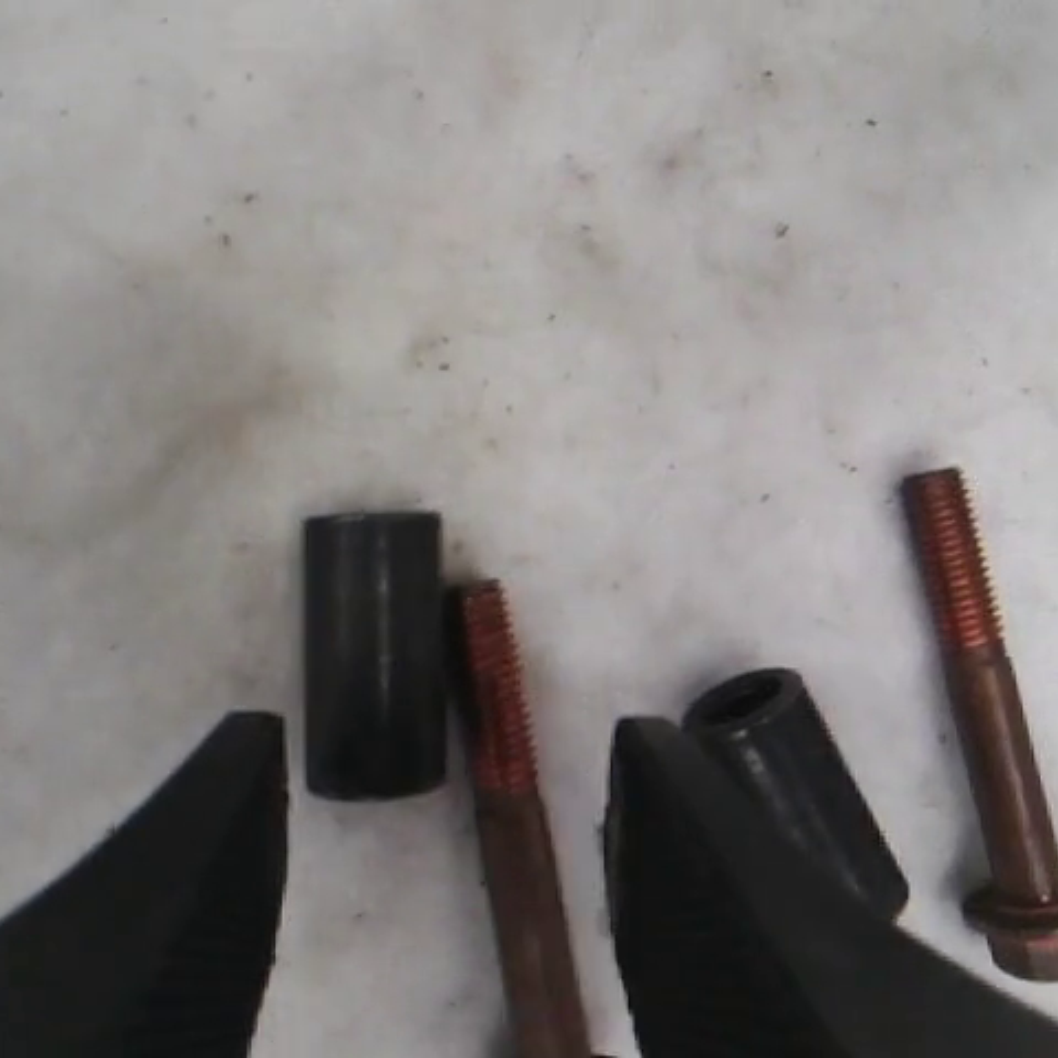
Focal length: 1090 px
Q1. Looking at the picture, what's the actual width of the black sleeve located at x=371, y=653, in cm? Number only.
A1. 1.7

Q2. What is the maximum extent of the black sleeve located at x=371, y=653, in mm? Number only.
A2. 34

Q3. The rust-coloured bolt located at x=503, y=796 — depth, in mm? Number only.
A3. 139

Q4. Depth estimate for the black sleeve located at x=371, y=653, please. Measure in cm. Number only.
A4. 12.9

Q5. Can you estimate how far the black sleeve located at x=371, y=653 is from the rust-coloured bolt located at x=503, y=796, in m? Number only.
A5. 0.027

